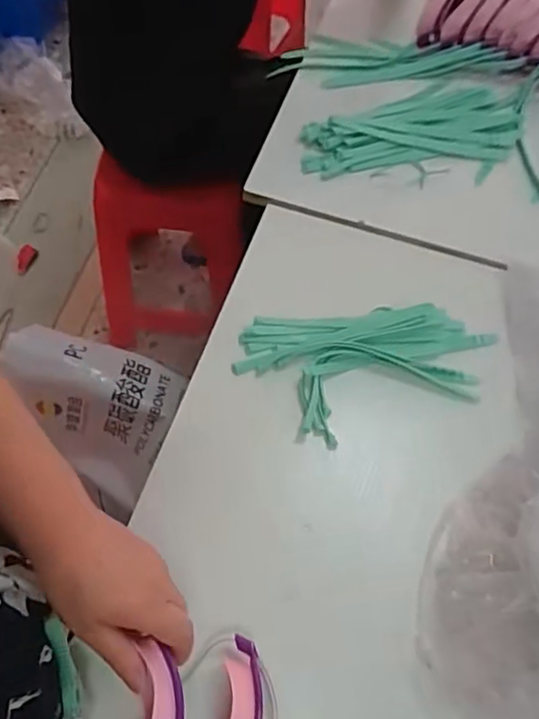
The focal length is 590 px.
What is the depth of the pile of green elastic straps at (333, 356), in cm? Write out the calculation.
Endpoints: (232, 364), (492, 342)
Physical size ~ 26.0 cm
Size in pixels = sqrt((492 - 232)**2 + (364 - 342)**2) = 261 px
Depth = focal length * physical size / size in pixels = 590 * 26.0 / 261 = 58.8 cm
